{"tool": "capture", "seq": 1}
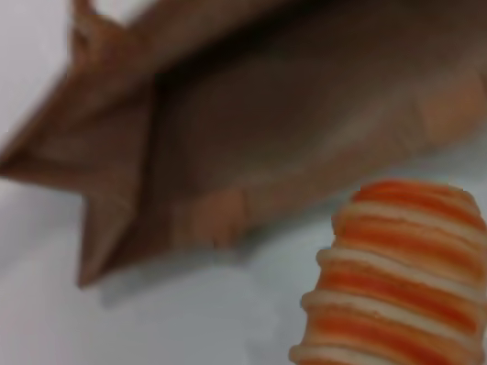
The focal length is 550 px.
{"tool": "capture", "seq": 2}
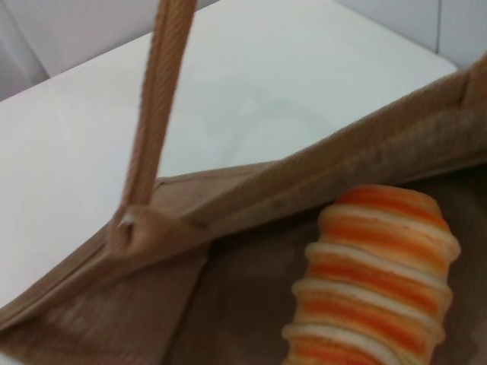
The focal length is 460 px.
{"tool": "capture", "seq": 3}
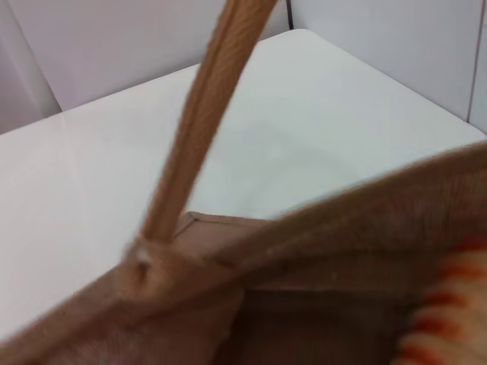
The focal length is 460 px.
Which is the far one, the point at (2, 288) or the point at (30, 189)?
The point at (30, 189).
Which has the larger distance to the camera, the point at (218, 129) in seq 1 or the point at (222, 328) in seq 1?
The point at (218, 129) in seq 1.
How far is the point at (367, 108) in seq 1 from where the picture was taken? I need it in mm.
384 millimeters.
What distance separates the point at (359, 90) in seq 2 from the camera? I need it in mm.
489 millimeters.
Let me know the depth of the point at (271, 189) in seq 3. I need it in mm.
452 millimeters.
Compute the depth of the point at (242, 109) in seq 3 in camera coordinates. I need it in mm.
585 millimeters.
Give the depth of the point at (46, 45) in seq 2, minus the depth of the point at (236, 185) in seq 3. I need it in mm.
211 millimeters.
